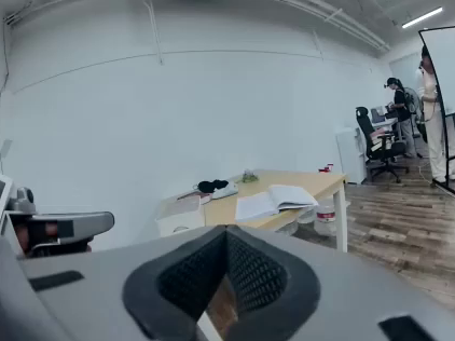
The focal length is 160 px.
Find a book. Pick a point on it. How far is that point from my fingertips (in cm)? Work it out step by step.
Where the fingertips would meet: pixel (220, 224), depth ≈ 10.7 cm
Book: pixel (280, 198), depth ≈ 66.1 cm
Forward = object depth − fingertip depth = 66.1 − 10.7 = 55.4 cm
Right of the fingertips ≈ 22.4 cm
Down from the fingertips ≈ 16.0 cm
Straight-line distance = √(forward² + right² + down²) = √(55.4² + 22.4² + 16.0²) = 61.9 cm
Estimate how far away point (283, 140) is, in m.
1.917
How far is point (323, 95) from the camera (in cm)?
234.1
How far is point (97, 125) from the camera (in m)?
1.182
